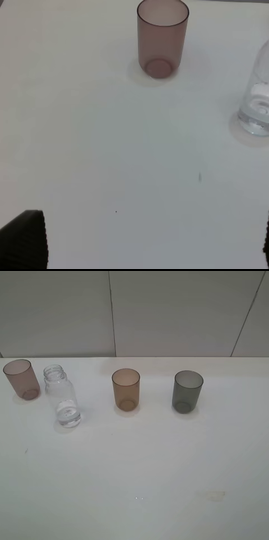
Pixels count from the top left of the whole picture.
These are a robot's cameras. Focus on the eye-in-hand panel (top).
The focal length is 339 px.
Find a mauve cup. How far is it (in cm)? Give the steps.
Position in the image: (161, 38)
Edge pixels: (138, 39), (184, 39)
Span in pixels = 184 - 138 = 46 px
Real span ~ 6.6 cm
Depth = focal length * real span / span in pixels = 339 * 6.6 / 46 = 48.6 cm
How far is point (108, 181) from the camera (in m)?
0.409
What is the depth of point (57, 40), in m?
0.574
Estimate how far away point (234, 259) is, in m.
0.357
